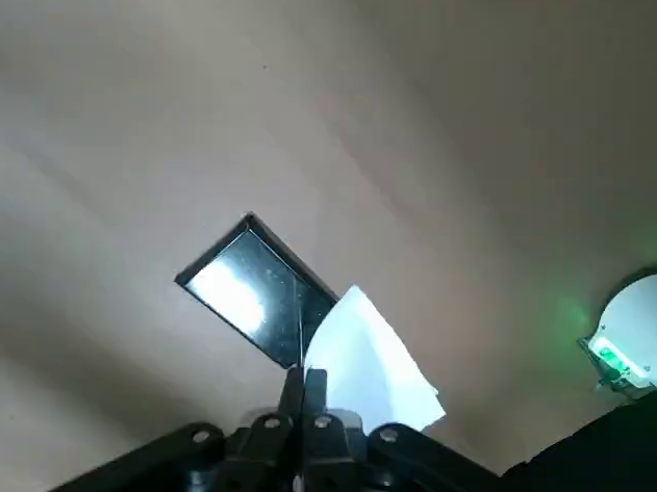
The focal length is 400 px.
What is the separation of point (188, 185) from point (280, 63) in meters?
0.170

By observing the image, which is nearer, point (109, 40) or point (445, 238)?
point (109, 40)

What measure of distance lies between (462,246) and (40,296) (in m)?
0.549

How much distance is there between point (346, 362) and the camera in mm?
159

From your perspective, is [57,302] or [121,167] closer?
[121,167]

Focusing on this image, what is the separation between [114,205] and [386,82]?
0.340m

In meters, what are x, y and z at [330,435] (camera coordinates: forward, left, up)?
(0.101, -0.001, -0.048)

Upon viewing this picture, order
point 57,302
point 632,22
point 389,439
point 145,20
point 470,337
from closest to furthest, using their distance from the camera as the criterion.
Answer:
1. point 389,439
2. point 145,20
3. point 632,22
4. point 57,302
5. point 470,337

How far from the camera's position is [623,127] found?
48.6 cm

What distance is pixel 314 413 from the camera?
11.4 centimetres

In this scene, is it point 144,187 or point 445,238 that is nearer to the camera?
point 144,187

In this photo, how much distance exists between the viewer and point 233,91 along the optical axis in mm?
427

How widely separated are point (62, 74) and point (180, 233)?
0.656 feet

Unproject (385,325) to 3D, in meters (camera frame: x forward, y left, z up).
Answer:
(0.169, -0.024, -0.033)

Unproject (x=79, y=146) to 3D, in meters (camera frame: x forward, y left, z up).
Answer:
(0.435, 0.269, 0.108)

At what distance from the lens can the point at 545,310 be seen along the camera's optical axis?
1.964 ft

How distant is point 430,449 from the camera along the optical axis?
95 mm

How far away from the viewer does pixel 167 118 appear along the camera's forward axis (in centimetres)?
43.2

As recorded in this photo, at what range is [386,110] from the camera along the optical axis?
0.450 metres

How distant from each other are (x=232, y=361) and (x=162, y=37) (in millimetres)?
418

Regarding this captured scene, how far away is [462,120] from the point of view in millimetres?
463

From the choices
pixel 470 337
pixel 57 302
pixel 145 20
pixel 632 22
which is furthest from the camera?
pixel 470 337

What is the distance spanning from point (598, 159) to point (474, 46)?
0.732 feet
